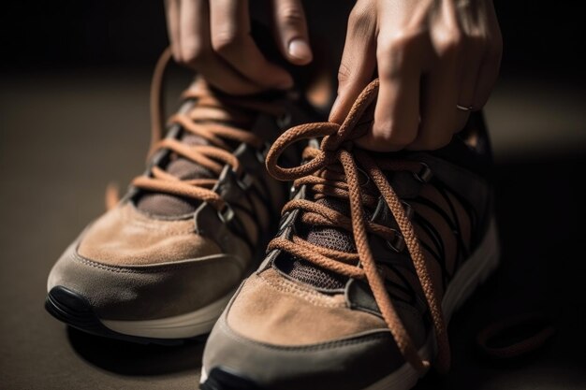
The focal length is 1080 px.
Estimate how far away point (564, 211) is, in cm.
72.6
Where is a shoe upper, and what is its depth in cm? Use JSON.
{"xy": [186, 211], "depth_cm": 61.4}
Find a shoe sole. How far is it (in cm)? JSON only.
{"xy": [133, 329], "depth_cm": 57.4}
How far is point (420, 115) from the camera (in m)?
0.542
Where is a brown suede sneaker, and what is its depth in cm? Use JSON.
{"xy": [361, 266], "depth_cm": 54.0}
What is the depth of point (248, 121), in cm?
66.5
